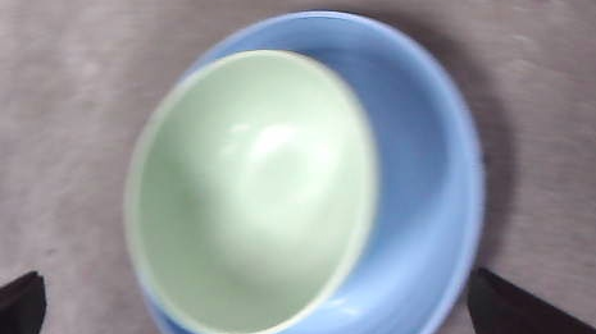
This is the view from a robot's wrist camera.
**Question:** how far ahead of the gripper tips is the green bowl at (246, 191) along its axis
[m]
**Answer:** about 0.201 m

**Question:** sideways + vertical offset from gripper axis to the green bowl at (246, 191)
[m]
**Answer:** 0.006 m to the left, 0.072 m down

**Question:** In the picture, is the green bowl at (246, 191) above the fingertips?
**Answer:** yes

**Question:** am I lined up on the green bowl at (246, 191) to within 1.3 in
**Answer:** no

